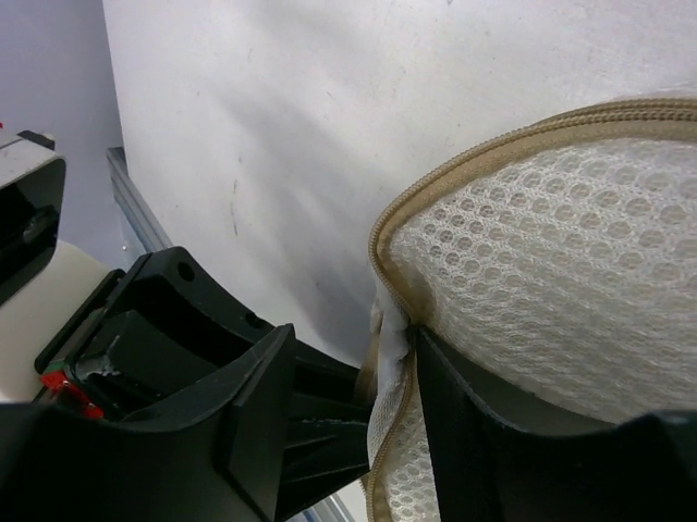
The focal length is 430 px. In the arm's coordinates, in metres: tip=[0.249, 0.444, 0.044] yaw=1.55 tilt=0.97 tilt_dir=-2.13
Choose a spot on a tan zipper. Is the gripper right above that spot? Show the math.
Tan zipper: at (661, 109)
Going straight down, the gripper lands at: (374, 310)
Gap right in the picture ≈ 0.068 m
Gap up in the picture ≈ 0.072 m
Picture right, in the arm's axes = (cos(yaw), sin(yaw)) = (cos(1.55), sin(1.55)) = (0.021, 1.000)
Picture up, in the arm's axes = (-sin(yaw), cos(yaw)) = (-1.000, 0.021)
Move = gap right * picture right + gap up * picture up = 0.068 * (0.021, 1.000) + 0.072 * (-1.000, 0.021) = (-0.071, 0.070) m
Target = tip + move = (0.249, 0.444) + (-0.071, 0.070) = (0.178, 0.514) m
Length of the move = sqrt((-0.071)^2 + 0.070^2) = 0.100 m
Lined up (within 0.02 m)? 0.100 >= 0.02, so no
